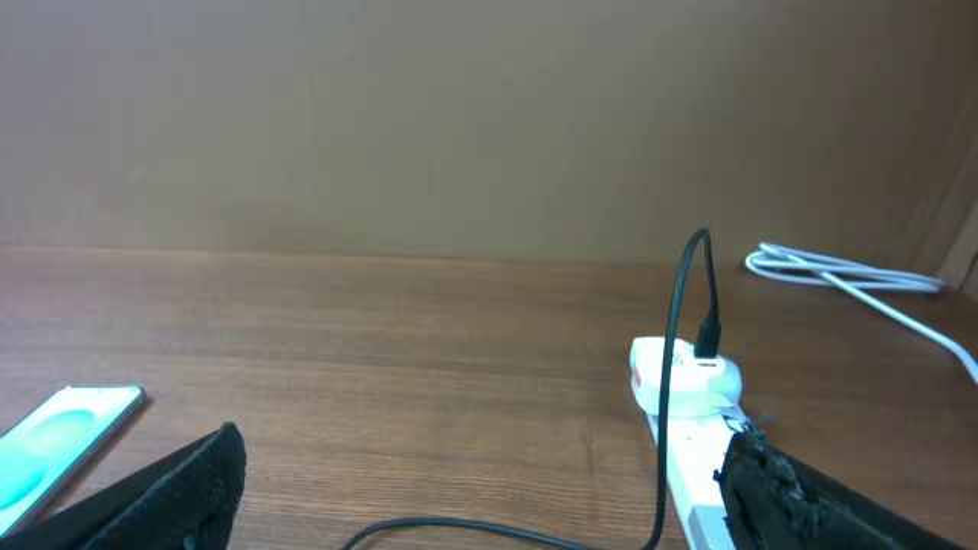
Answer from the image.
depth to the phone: 331mm
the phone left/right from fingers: left 292mm
